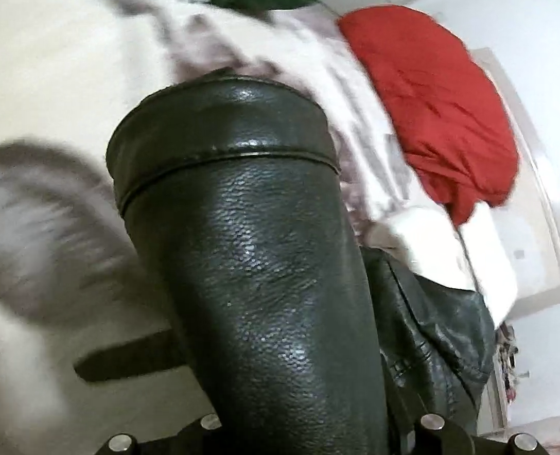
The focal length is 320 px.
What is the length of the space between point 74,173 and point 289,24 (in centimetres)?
62.4

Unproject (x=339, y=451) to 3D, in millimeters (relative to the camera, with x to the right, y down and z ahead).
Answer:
(13, 51, 58)

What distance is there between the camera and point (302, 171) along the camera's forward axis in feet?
0.253

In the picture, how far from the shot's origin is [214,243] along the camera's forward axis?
0.216 ft

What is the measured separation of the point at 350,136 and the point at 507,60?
4.499 ft

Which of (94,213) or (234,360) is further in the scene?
(94,213)

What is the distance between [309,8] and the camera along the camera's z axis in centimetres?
82.5

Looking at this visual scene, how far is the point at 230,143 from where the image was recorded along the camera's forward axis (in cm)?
6.8

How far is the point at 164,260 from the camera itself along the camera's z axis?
0.067m

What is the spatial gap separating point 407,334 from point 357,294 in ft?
0.216

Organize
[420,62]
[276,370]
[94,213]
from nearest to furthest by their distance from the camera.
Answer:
[276,370] < [94,213] < [420,62]

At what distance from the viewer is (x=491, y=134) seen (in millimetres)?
967

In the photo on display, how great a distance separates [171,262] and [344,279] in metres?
0.041

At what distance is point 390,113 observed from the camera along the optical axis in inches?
34.72

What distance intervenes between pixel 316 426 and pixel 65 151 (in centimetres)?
26.2

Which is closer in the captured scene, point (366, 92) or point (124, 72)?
point (124, 72)

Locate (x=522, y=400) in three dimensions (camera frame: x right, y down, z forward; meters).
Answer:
(1.418, 0.967, 1.243)

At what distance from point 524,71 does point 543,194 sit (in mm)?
667

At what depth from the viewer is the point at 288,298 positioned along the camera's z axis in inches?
2.65

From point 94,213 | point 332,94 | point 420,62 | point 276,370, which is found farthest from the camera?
point 420,62

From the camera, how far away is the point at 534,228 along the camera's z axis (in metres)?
1.162

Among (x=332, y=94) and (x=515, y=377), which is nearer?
(x=332, y=94)

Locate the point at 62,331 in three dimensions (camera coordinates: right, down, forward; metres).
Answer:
(-0.156, 0.063, 0.176)
